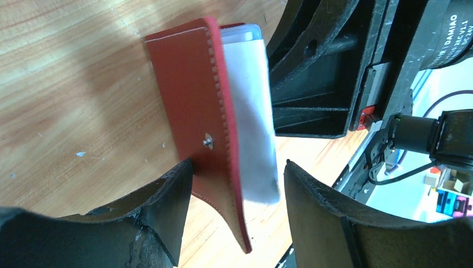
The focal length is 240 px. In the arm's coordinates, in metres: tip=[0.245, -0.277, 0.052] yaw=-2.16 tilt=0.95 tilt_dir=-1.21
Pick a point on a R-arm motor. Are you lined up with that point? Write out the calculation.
R-arm motor: at (452, 33)
Going straight down, the gripper lands at: (238, 164)
Offset right in the picture ~ 0.063 m
Offset up in the picture ~ 0.073 m
Picture right, in the arm's axes = (cos(yaw), sin(yaw)) = (cos(-2.16), sin(-2.16)) = (-0.556, -0.831)
Picture up, in the arm's axes = (-sin(yaw), cos(yaw)) = (0.831, -0.556)
Move = offset right * picture right + offset up * picture up = 0.063 * (-0.556, -0.831) + 0.073 * (0.831, -0.556) = (0.026, -0.093) m
Target = tip + move = (0.245, -0.277) + (0.026, -0.093) = (0.271, -0.370) m
Length of the move = sqrt(0.026**2 + (-0.093)**2) = 0.097 m
Lined up (within 0.02 m)? 0.097 >= 0.02, so no
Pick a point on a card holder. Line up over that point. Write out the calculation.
Card holder: at (190, 94)
Going straight down, the gripper lands at: (238, 164)
Offset right in the picture ~ -0.033 m
Offset up in the picture ~ 0.042 m
Picture right, in the arm's axes = (cos(yaw), sin(yaw)) = (cos(-2.16), sin(-2.16)) = (-0.556, -0.831)
Picture up, in the arm's axes = (-sin(yaw), cos(yaw)) = (0.831, -0.556)
Move = offset right * picture right + offset up * picture up = -0.033 * (-0.556, -0.831) + 0.042 * (0.831, -0.556) = (0.053, 0.004) m
Target = tip + move = (0.245, -0.277) + (0.053, 0.004) = (0.298, -0.273) m
Length of the move = sqrt(0.053**2 + 0.004**2) = 0.053 m
Lined up before moving (within 0.02 m)? 0.053 >= 0.02, so no
